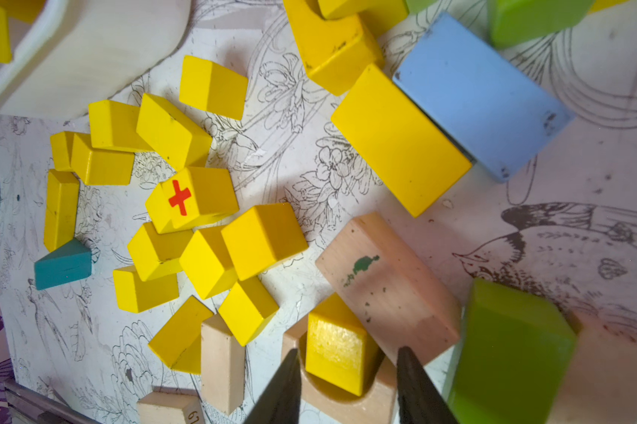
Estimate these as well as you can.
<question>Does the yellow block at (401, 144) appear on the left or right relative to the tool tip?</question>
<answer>right</answer>
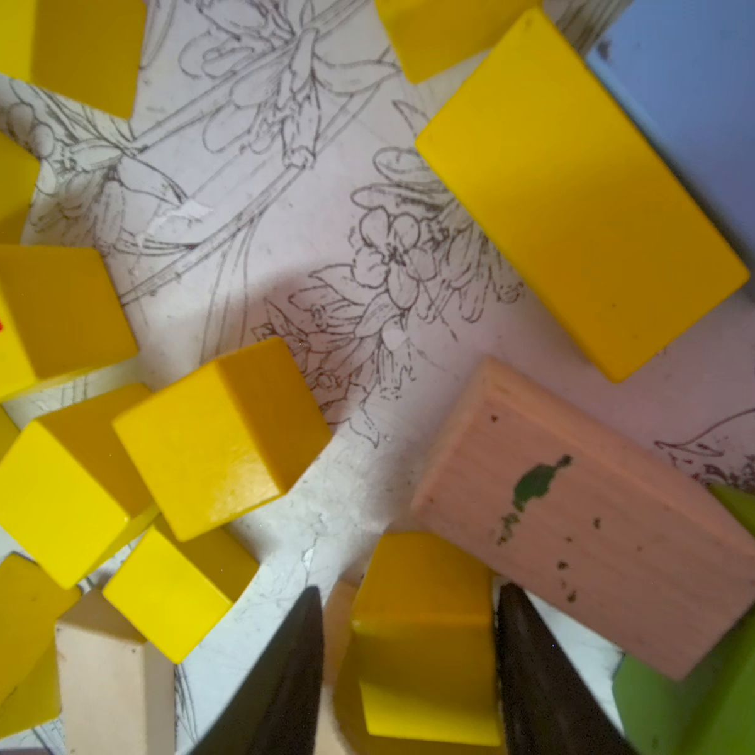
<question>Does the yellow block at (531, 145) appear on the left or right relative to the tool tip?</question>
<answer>right</answer>
